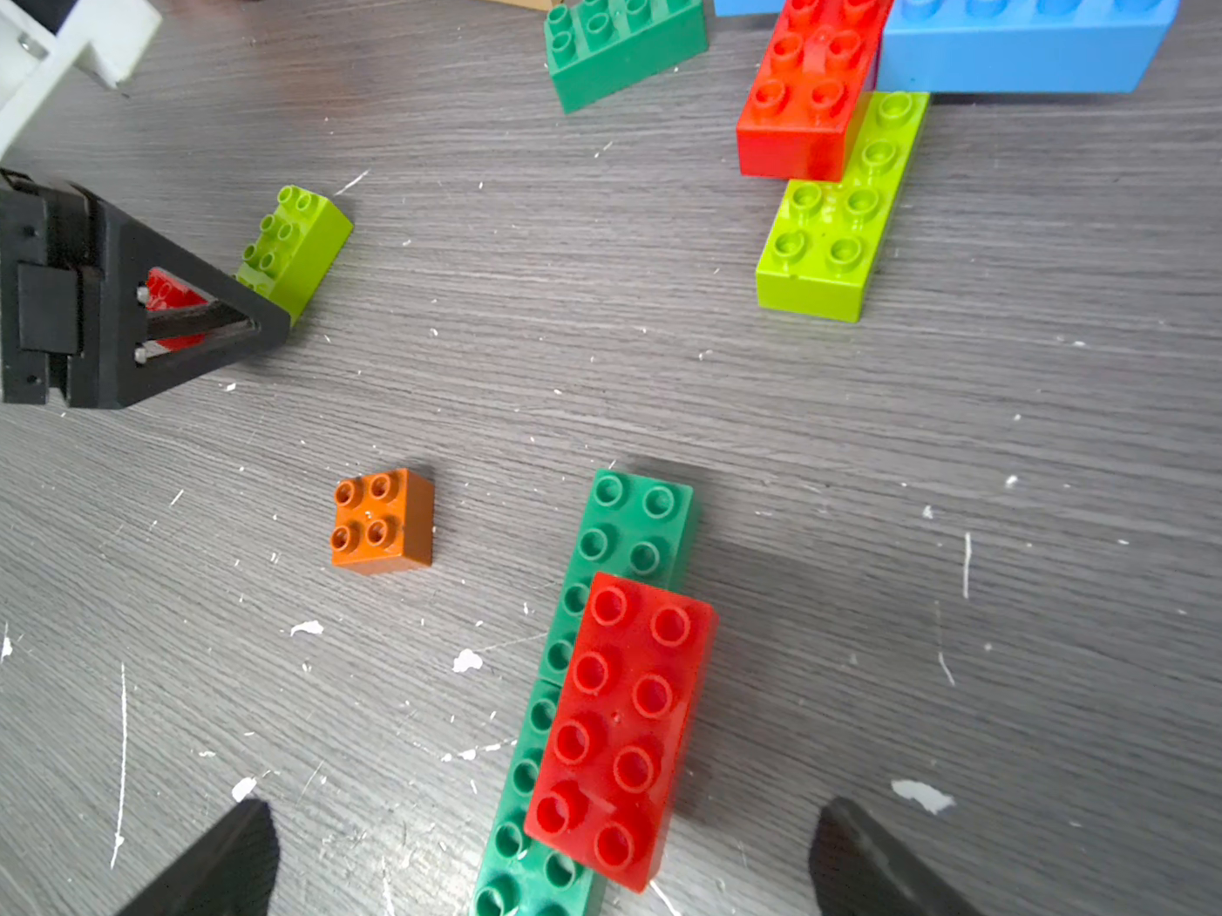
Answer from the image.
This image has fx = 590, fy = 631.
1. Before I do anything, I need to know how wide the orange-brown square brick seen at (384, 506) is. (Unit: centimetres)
3.6 cm
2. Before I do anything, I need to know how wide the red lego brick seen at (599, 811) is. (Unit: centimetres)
3.3 cm
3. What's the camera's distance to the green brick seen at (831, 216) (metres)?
0.179 m
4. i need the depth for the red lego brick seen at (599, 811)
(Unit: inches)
5.6 in
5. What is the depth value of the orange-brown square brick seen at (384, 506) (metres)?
0.217 m
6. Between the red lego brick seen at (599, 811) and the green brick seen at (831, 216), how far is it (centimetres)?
17.2 cm
